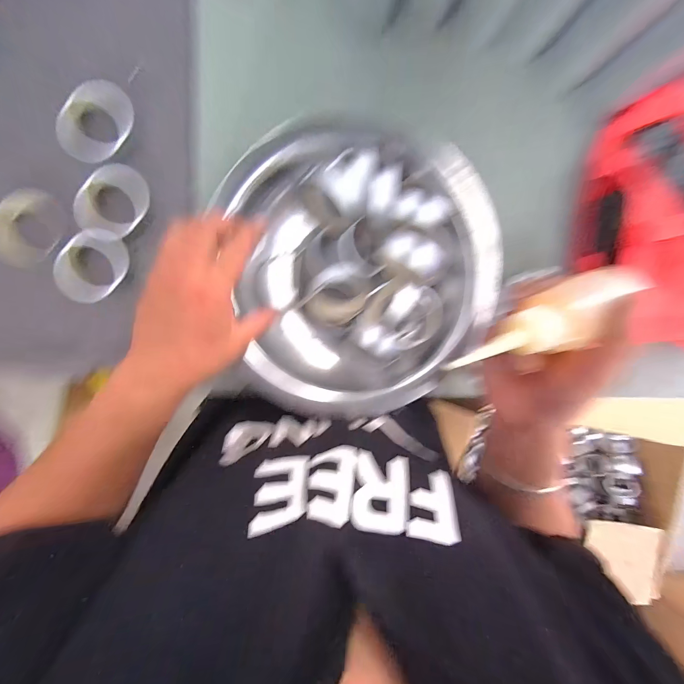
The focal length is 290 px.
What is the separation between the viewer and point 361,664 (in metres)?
0.17

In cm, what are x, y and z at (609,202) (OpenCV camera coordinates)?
(33.5, -17.5, 36.3)

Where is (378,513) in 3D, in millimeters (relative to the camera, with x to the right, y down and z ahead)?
(30, 139, 234)

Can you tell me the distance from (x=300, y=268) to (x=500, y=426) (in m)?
0.28

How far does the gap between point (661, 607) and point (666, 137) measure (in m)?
1.50

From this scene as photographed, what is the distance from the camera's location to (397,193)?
0.30m

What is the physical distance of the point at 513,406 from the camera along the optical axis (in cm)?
25.1

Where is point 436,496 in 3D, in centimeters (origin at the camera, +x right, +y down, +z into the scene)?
(7.9, 13.1, 24.4)

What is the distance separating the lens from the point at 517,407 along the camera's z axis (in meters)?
0.25

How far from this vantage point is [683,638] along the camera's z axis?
3.110 ft

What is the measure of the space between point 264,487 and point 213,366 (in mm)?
105

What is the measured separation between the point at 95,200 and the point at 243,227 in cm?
20.3

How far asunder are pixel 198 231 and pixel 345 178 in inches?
5.98

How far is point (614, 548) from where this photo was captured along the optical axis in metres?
0.85

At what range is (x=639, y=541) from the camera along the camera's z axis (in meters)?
0.82

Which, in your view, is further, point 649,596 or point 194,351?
point 649,596

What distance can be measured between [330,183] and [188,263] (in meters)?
0.16

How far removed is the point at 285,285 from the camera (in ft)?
1.15

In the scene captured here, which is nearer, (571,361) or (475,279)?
(571,361)

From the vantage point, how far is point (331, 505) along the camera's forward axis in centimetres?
22.7

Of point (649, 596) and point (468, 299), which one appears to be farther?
point (649, 596)

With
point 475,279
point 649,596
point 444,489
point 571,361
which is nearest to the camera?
point 571,361

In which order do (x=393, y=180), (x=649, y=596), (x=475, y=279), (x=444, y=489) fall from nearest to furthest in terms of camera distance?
(x=444, y=489) → (x=393, y=180) → (x=475, y=279) → (x=649, y=596)
